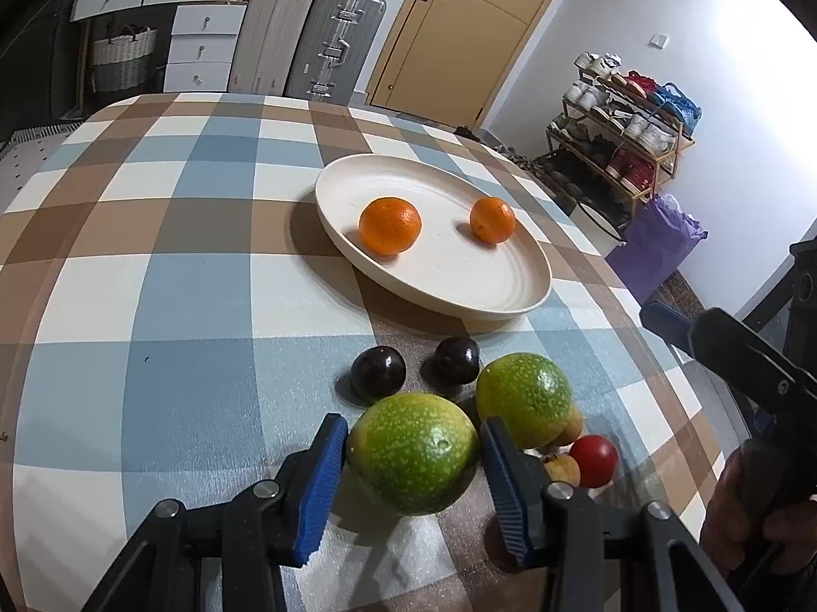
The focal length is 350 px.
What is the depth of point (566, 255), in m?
0.38
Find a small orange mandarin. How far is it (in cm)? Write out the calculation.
Position in the image: (389, 220)
Edge pixels: (358, 226), (421, 226)
Apparent size = 421 - 358 = 63 px
Real size: about 4.0 cm
Distance = focal length * real size / apparent size = 350 * 4.0 / 63 = 22.2 cm
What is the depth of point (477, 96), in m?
2.12
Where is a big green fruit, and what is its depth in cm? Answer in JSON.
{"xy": [415, 444], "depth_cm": 10.4}
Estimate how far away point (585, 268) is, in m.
0.38
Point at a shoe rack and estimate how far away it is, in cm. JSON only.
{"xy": [625, 96], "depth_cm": 114.2}
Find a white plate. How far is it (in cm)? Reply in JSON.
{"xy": [452, 274], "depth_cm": 24.8}
